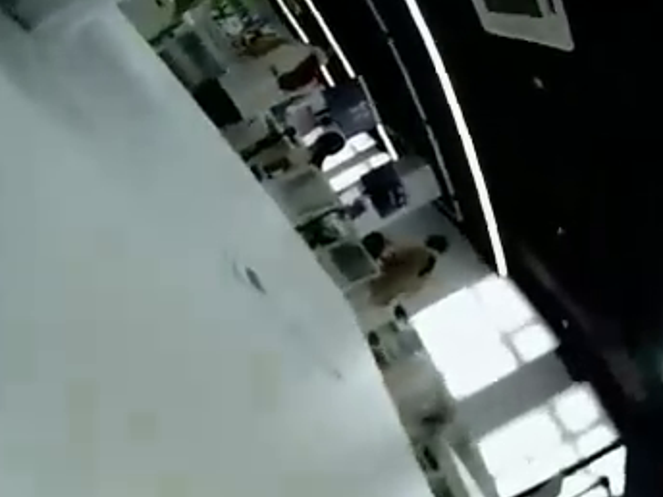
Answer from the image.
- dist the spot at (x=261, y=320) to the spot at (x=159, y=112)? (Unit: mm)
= 378
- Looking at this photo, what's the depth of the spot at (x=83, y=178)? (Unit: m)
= 0.289
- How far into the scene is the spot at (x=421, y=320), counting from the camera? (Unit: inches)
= 221.1
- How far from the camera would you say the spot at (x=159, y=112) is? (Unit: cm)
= 58.7
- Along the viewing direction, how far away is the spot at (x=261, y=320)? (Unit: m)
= 0.485
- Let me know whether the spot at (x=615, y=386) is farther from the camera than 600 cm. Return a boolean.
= false
